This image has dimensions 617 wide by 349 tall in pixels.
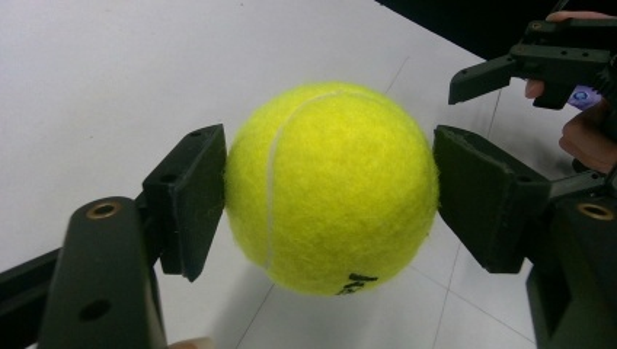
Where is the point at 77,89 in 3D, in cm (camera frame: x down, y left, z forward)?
(-5.3, 14.4, 19.5)

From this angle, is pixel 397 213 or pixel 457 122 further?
pixel 457 122

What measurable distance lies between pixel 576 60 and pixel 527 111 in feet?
0.419

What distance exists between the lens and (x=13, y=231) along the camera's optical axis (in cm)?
14.9

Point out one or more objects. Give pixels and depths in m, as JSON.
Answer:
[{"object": "yellow tennis ball", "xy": [331, 189], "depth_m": 0.079}]

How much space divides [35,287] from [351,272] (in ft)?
0.237

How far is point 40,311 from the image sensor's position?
0.213ft

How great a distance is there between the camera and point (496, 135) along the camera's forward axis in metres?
0.275

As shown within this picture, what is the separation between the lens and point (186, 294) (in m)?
0.155

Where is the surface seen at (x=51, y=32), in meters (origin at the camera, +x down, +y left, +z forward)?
(-0.096, 0.173, 0.211)

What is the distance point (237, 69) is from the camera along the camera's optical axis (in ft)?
0.780

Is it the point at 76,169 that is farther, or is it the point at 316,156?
the point at 76,169

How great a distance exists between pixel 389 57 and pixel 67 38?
0.252m

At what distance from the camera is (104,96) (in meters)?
0.197

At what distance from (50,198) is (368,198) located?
16.8 centimetres

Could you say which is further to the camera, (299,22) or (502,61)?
(299,22)

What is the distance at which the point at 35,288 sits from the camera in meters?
0.066

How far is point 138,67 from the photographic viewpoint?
0.215 metres
